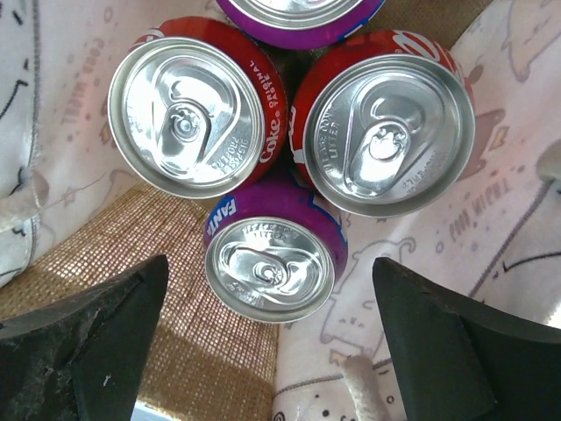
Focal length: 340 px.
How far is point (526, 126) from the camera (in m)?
0.109
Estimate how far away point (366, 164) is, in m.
0.114
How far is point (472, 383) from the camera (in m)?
0.075
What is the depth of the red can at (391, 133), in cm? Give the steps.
Physical size ≈ 6.0 cm
Endpoints: (329, 53), (439, 194)
Size in pixels = √((439 − 329)² + (194 − 53)²) = 179 px
Depth = focal length × physical size ÷ size in pixels = 340 × 6.0 ÷ 179 = 11.4 cm
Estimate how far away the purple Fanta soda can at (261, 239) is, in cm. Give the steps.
Physical size ≈ 6.0 cm
Endpoints: (218, 203), (328, 297)
Size in pixels = √((328 − 218)² + (297 − 203)²) = 145 px
Depth = focal length × physical size ÷ size in pixels = 340 × 6.0 ÷ 145 = 14.1 cm
